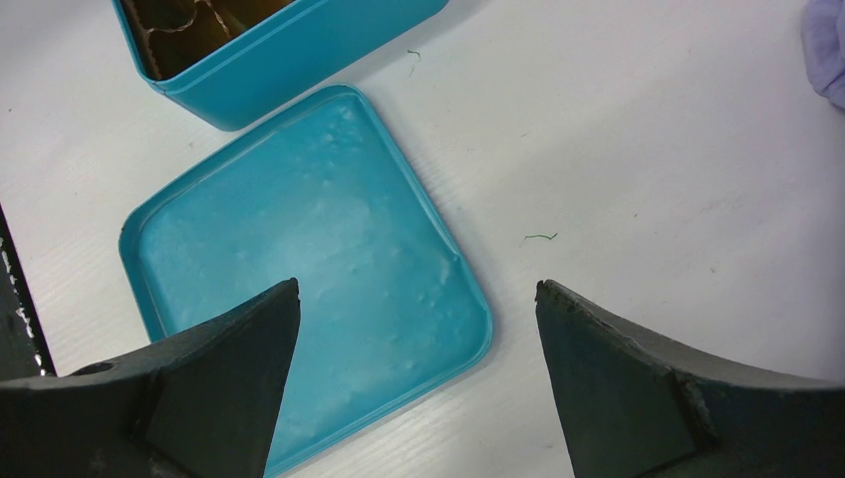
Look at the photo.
Turning the image 90 degrees counterclockwise, in which half would the brown insert seen at column 183, row 29 land, top or bottom? Answer: Bottom
Which way should the brown insert seen at column 183, row 29 slide to reach the nearer side edge of the photo, left or right? Answer: Left
